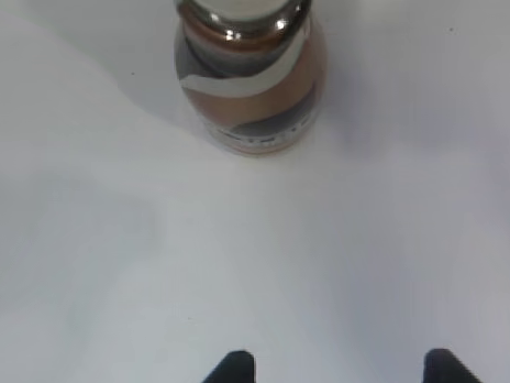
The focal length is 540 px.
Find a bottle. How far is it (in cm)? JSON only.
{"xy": [248, 55], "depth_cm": 15.4}
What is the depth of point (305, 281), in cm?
28.5
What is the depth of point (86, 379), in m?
0.275
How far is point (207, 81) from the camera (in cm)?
18.1
